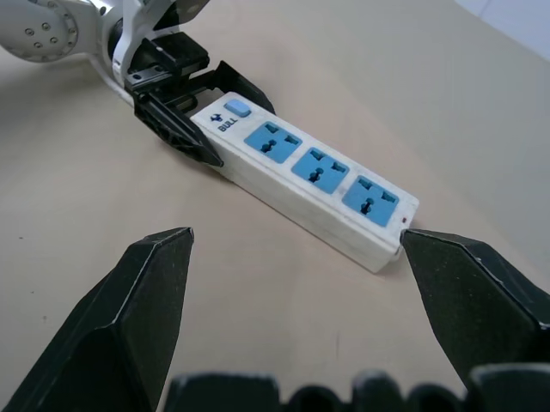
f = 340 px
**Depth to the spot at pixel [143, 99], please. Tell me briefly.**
0.237 metres or so.

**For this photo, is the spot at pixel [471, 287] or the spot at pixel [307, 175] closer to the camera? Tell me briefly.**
Closer: the spot at pixel [471, 287]

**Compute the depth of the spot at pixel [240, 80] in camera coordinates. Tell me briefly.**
0.282 metres from the camera.

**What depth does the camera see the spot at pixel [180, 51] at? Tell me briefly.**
0.247 metres.

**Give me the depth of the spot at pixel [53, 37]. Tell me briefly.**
Approximately 0.251 metres.

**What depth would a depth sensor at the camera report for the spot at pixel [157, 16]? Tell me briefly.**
Somewhere near 0.233 metres.

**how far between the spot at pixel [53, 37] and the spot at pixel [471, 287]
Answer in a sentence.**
The distance is about 0.309 metres.

